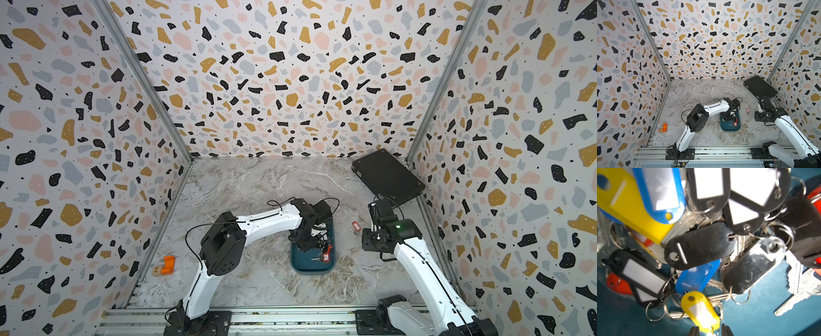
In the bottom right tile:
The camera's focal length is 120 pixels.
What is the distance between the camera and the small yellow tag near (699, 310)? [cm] It's 10.1 centimetres away.
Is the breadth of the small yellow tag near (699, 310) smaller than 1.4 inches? yes
